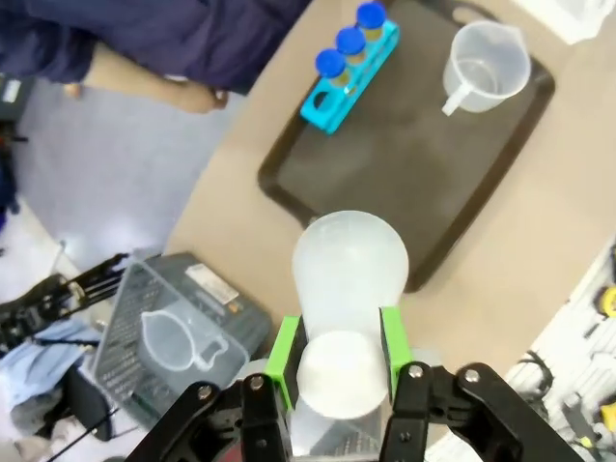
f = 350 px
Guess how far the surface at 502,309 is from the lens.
0.47 m.
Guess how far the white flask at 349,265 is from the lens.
0.19 m.
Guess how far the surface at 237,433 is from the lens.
0.11 m.
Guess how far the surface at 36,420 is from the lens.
1.30 m.
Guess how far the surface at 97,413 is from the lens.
1.44 m.
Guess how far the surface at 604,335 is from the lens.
0.54 m.
